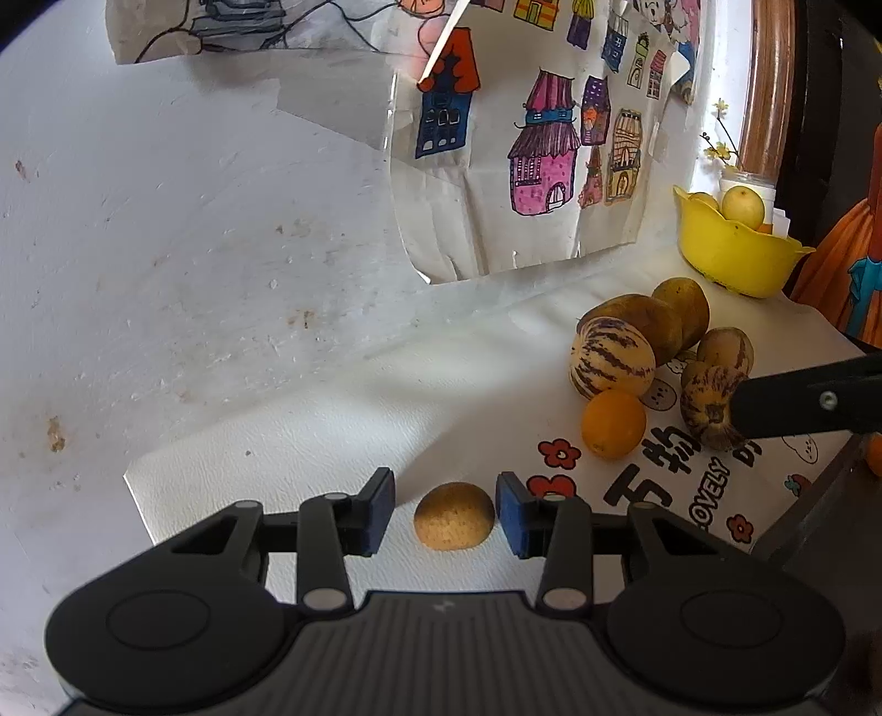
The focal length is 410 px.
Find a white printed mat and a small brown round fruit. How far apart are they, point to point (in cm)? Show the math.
White printed mat: pixel (309, 441), depth ≈ 18.6 cm
Small brown round fruit: pixel (453, 515), depth ≈ 14.0 cm
Gap in the image plane ≈ 7.0 cm
Depth gap = 18.6 - 14.0 = 4.6 cm
Total distance = √(gap in the image plane² + depth gap²) = √(7.0² + 4.6²) = 8.4 cm
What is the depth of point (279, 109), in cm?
13.9
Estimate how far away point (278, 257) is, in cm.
18.0
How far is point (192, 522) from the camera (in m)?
0.14
